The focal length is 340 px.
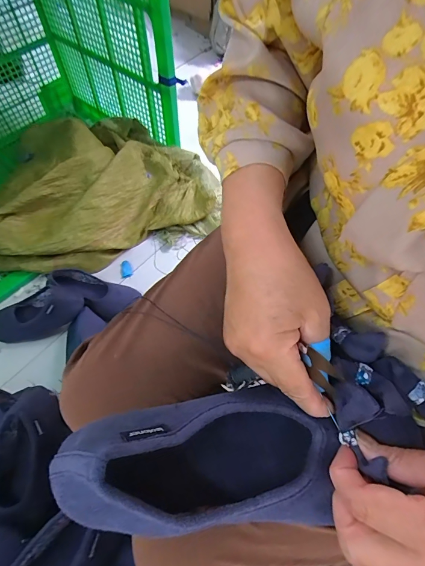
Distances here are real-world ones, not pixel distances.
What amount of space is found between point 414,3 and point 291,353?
18.5 centimetres

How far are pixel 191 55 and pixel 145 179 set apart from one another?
0.91 metres

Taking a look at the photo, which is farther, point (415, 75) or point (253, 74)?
point (253, 74)

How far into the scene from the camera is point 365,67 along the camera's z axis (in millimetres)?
177

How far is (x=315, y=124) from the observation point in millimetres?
222

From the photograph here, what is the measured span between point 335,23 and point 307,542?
32.5cm

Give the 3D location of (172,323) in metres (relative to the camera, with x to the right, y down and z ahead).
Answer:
(-0.038, 0.039, 0.312)

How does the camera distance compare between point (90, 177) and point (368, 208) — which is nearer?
point (368, 208)

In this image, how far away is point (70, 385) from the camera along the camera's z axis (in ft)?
0.98

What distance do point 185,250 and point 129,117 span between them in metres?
0.51

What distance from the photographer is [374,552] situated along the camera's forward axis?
182 millimetres

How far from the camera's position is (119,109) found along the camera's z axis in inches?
44.45

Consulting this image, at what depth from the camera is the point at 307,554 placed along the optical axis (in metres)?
0.24

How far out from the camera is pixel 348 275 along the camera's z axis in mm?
262

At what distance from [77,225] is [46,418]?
508mm

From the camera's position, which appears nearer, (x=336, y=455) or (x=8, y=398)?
(x=336, y=455)

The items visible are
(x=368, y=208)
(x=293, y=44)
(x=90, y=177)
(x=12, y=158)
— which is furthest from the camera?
(x=12, y=158)

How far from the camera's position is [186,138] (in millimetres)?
1440

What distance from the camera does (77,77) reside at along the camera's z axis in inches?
46.97

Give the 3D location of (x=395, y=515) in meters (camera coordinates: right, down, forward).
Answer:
(0.099, 0.127, 0.178)

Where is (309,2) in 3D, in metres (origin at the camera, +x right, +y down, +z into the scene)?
(0.052, -0.151, 0.194)

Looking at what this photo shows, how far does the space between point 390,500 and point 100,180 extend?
906 mm

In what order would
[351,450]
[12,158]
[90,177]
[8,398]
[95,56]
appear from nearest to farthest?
[351,450] → [8,398] → [90,177] → [95,56] → [12,158]
